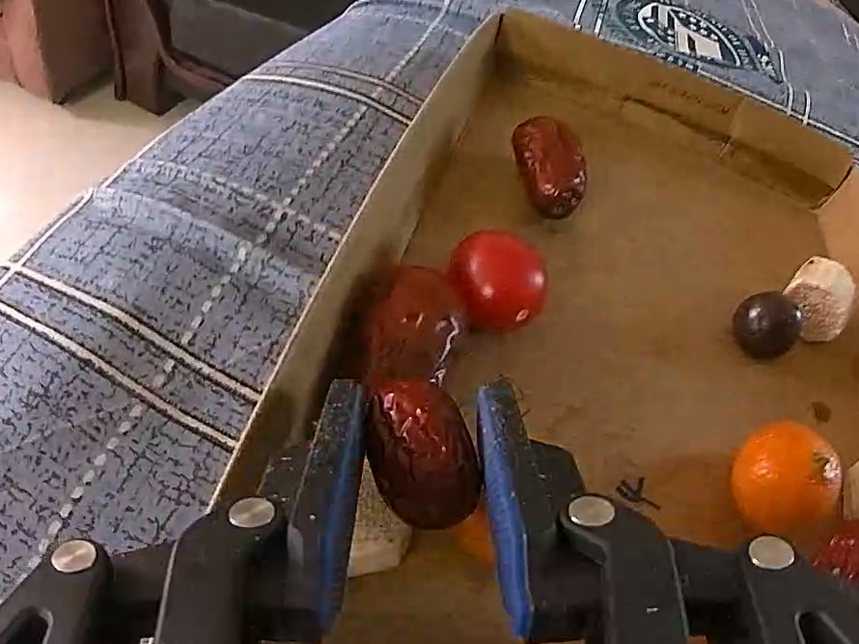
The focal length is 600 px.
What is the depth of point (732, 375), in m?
0.183
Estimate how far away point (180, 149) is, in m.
0.208
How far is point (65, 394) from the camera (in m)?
0.134
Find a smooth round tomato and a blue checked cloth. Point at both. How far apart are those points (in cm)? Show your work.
Smooth round tomato: at (497, 274), depth: about 16.4 cm
Blue checked cloth: at (84, 396), depth: about 13.5 cm
Offset in the image plane: about 11.5 cm
Depth offset = 16.4 - 13.5 = 2.9 cm
Distance = sqrt(offset in the image plane^2 + depth offset^2) = sqrt(11.5^2 + 2.9^2) = 11.9 cm
